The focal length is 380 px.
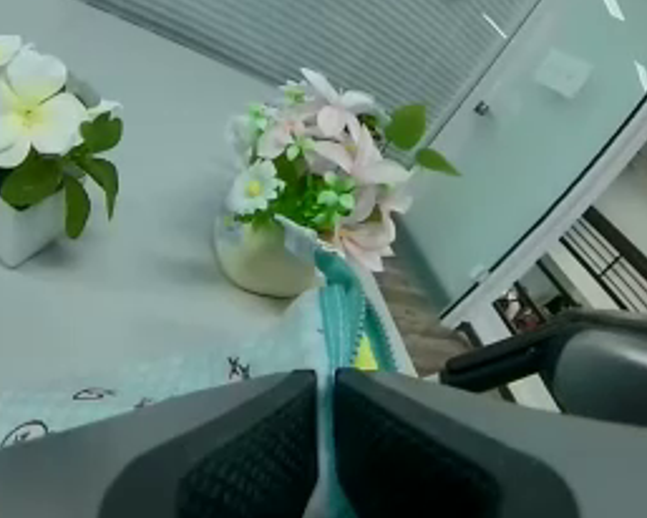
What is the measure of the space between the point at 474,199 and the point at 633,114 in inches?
36.75

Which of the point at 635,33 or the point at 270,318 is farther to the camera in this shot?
the point at 635,33

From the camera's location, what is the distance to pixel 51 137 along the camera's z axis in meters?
0.164

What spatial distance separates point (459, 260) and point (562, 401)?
2099 mm

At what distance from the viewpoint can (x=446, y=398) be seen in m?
0.091

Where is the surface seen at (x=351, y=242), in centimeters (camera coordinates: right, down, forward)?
(2.2, -1.3, 29.7)

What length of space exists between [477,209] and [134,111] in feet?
6.326

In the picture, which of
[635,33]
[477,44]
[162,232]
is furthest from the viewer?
[635,33]

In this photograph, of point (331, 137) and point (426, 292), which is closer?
point (331, 137)

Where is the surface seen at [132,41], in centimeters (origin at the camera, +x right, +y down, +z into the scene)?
(-36.5, -39.8, 59.0)

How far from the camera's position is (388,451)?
3.57 inches

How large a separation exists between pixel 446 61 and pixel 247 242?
94.2cm

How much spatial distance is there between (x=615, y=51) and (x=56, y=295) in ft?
7.380

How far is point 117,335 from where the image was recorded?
0.251 meters

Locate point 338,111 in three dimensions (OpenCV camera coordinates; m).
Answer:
(0.012, -0.116, 0.283)

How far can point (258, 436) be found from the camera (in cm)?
8.4

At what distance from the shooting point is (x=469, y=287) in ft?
6.545

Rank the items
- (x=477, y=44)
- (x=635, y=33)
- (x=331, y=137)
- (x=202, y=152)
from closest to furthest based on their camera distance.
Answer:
(x=331, y=137) < (x=202, y=152) < (x=477, y=44) < (x=635, y=33)

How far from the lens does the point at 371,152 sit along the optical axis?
0.282 m

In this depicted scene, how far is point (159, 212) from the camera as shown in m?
0.357

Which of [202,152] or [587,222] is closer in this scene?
[202,152]

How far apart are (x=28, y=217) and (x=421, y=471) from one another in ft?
0.800

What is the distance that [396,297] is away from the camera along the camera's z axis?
2.003m
